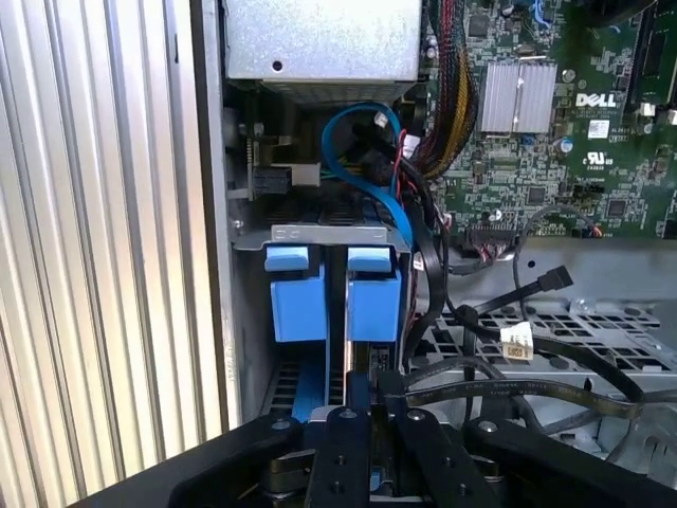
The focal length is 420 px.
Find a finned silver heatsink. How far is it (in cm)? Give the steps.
Location: (518, 87)
Endpoints: (515, 132), (521, 60)
Size in the image = √((521 − 515)² + (132 − 60)²) = 72 px
True size ≈ 4.3 cm
Distance from the camera = focal length × true size / size in the image = 420 × 4.3 / 72 = 25.1 cm
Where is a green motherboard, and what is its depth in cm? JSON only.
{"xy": [605, 156], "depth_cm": 28.0}
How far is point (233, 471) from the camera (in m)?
0.094
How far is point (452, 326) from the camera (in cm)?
29.5
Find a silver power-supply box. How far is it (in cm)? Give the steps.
Location: (318, 52)
Endpoints: (226, 52), (419, 52)
Size in the image = 419 − 226 = 193 px
True size ≈ 6.2 cm
Distance from the camera = focal length × true size / size in the image = 420 × 6.2 / 193 = 13.5 cm
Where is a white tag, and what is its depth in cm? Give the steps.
Location: (515, 338)
Endpoints: (516, 325), (516, 359)
Size in the image = 359 − 325 = 34 px
True size ≈ 1.6 cm
Distance from the camera = focal length × true size / size in the image = 420 × 1.6 / 34 = 19.8 cm
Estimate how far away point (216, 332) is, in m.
0.158
